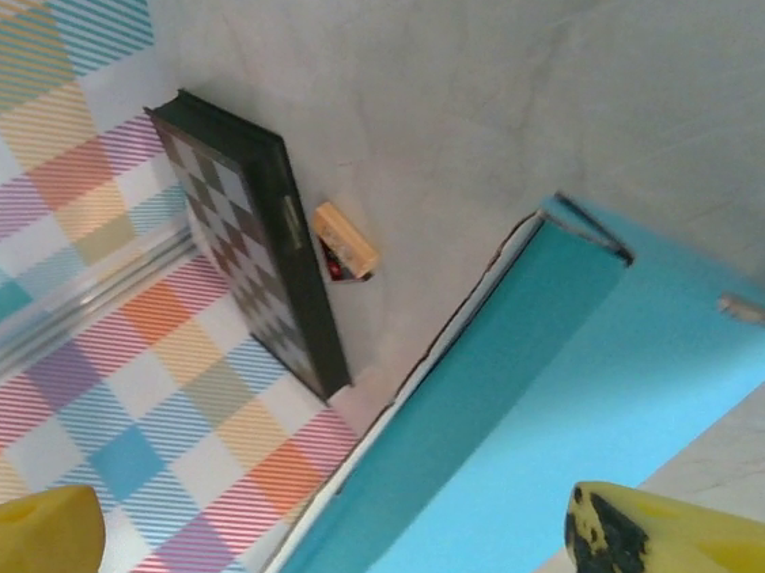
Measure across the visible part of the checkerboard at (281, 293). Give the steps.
True size ≈ 36.4 cm
Edge pixels: (204, 100), (325, 401)
Size in the image = √((325 - 204)² + (401 - 100)²) = 324 px
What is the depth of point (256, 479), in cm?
84.5
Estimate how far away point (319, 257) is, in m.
0.51
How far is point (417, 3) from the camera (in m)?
0.24
